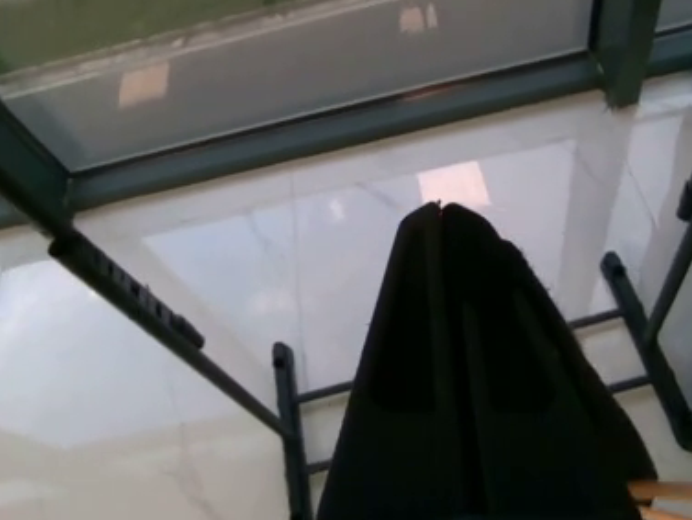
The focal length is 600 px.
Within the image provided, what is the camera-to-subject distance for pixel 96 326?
1.47 meters

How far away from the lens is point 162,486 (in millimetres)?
1244

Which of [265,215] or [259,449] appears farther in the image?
[265,215]

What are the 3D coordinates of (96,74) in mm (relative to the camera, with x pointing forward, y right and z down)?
(1386, -565, -423)

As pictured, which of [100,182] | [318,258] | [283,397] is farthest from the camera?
[100,182]

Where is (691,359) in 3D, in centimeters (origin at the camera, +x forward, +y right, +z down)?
(110.2, 66.1, 19.1)

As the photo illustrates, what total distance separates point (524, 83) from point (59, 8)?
104.5 cm

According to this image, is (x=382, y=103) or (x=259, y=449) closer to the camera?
(x=259, y=449)

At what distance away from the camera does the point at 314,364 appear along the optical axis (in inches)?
50.42

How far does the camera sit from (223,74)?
55.63 inches

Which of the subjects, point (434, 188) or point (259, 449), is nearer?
point (259, 449)

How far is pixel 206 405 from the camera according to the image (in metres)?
1.30

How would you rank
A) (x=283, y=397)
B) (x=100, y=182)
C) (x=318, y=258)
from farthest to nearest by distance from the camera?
(x=100, y=182), (x=318, y=258), (x=283, y=397)

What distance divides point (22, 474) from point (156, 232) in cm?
61.1

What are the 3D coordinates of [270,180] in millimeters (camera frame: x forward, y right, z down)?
(1547, -190, -203)

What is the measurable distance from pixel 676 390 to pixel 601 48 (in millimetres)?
827

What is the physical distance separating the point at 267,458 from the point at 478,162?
814 millimetres

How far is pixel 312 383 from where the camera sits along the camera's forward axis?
1264 mm

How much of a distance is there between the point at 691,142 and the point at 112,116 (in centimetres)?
137.8

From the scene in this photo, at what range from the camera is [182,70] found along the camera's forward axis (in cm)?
139.4

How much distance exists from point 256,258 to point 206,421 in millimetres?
386

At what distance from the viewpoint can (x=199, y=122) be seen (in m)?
1.53

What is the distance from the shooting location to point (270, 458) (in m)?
1.21
